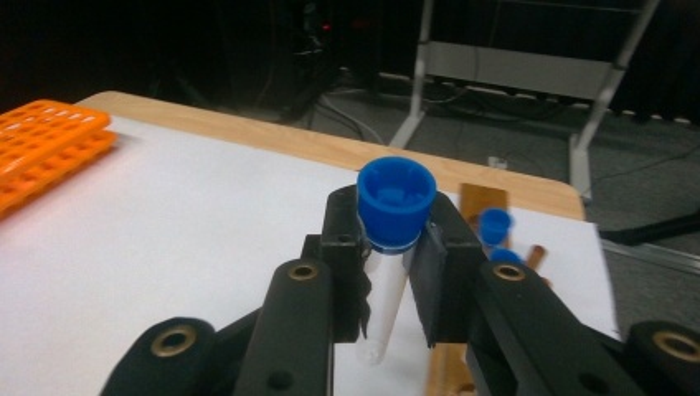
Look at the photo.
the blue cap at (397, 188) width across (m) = 0.017
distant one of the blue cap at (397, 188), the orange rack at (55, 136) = orange rack
